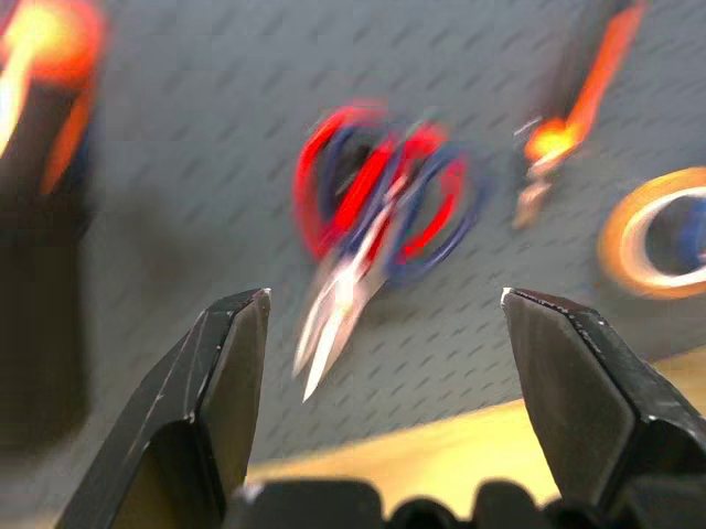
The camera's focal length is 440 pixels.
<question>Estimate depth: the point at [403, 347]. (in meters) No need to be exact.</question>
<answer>0.34 m</answer>
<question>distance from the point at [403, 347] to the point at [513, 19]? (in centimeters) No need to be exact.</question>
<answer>23 cm</answer>
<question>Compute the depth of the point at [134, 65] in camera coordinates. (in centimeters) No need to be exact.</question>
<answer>20 cm</answer>
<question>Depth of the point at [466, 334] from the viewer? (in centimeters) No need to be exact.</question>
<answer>36 cm</answer>
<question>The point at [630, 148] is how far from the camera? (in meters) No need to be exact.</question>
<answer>0.31 m</answer>
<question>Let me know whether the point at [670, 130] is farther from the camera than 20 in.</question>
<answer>nope</answer>
